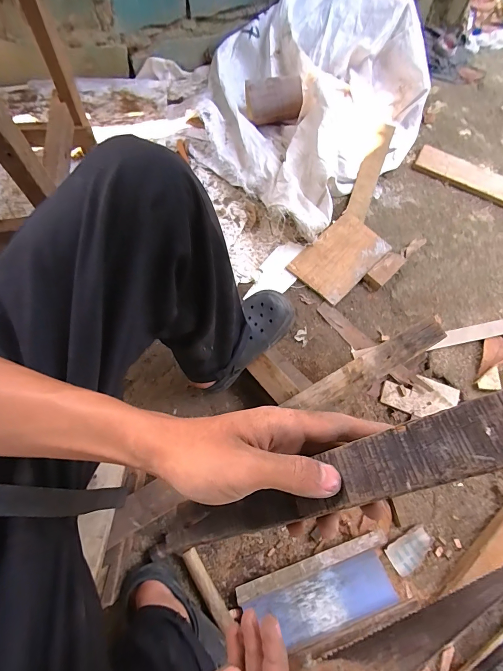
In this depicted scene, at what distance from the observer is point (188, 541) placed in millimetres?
253

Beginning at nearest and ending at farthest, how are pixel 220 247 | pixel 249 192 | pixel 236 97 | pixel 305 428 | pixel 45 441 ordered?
pixel 305 428, pixel 45 441, pixel 220 247, pixel 249 192, pixel 236 97

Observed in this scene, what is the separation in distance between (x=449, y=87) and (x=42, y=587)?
5.887ft

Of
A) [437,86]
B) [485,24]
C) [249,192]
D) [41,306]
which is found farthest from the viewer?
[485,24]

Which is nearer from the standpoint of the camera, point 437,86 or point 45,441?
point 45,441

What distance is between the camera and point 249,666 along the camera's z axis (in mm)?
227

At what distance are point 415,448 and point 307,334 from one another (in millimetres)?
683

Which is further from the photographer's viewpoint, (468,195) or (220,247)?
(468,195)

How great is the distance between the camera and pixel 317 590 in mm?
629

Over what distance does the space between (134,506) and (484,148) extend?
149.5 cm

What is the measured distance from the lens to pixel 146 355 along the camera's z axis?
0.813m

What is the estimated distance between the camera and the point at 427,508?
28.02 inches

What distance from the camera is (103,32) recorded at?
39.89 inches

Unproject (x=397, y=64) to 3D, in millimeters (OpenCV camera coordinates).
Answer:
(477, -889, 1073)

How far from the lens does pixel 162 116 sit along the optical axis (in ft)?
3.616

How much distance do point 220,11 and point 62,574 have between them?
1562 millimetres

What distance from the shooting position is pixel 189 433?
211 mm

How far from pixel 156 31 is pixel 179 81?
14.9cm

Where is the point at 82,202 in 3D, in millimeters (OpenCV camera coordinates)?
(-152, -119, 294)

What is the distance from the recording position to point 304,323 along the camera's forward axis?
86.9 cm

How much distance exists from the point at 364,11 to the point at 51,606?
5.214 ft

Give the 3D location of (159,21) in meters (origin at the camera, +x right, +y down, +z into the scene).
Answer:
(-0.309, -1.048, 1.094)
